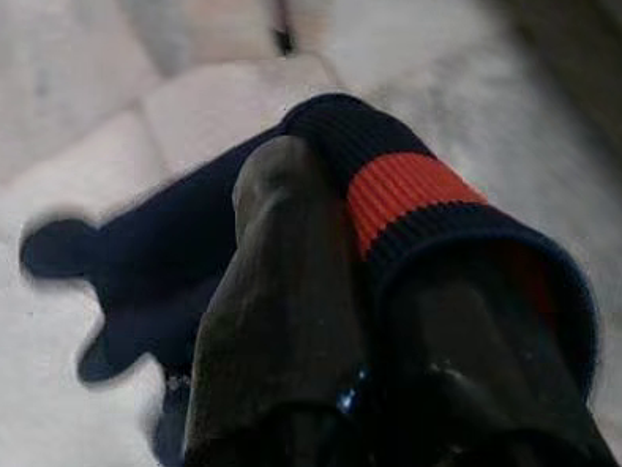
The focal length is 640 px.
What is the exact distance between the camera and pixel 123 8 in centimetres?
79.3

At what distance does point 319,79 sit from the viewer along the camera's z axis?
0.795 metres

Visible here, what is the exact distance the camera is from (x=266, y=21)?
2.651 ft

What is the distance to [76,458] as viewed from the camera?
2.121 feet

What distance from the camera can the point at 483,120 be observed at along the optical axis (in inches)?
31.91

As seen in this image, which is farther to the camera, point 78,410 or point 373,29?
point 373,29

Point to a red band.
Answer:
(393, 193)

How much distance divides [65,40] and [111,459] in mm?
505

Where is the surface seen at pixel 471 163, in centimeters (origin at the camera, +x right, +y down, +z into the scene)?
(19.1, -8.6, 79.1)

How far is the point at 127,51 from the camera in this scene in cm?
77.7

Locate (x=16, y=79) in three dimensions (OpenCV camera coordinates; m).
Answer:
(-0.368, -0.192, 0.754)

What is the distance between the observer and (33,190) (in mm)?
717

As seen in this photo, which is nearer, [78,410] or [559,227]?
[78,410]

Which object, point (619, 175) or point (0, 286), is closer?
point (0, 286)

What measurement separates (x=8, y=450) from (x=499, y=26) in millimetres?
770

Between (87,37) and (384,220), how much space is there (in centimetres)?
80.8

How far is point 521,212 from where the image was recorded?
2.570ft

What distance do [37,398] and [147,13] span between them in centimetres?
48.5
